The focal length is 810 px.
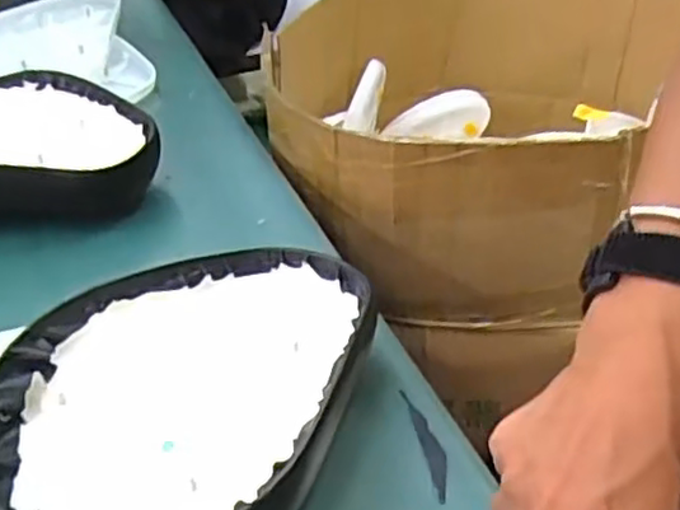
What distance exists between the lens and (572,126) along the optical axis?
55.26 inches

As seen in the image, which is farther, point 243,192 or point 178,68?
point 178,68

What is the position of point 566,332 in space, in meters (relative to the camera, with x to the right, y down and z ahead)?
(0.258, 0.088, 0.924)

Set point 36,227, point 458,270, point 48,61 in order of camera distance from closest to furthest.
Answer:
point 36,227, point 458,270, point 48,61

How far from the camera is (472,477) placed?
1.758ft

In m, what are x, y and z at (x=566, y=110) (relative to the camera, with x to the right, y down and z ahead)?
(0.393, -0.252, 1.395)

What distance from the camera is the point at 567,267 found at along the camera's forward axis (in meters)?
0.877

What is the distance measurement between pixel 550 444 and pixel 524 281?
1.929 ft

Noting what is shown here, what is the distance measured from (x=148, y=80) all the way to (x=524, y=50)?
0.785 meters

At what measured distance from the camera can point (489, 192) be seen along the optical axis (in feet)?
2.683

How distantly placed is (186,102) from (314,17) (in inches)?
11.19

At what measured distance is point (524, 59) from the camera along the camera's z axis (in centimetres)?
154.7

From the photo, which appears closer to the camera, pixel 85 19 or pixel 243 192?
pixel 243 192

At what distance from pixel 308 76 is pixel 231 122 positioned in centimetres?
37.9

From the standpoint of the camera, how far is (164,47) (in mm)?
1128

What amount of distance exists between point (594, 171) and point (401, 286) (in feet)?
0.795

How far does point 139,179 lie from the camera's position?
0.794m

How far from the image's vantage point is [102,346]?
0.566 metres

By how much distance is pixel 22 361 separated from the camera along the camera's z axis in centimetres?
53.7

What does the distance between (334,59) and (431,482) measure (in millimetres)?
925

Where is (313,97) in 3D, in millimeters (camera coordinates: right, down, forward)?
(-45, -269, 1381)

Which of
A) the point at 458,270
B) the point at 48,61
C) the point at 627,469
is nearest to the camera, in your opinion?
the point at 627,469

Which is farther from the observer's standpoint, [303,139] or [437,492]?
[303,139]
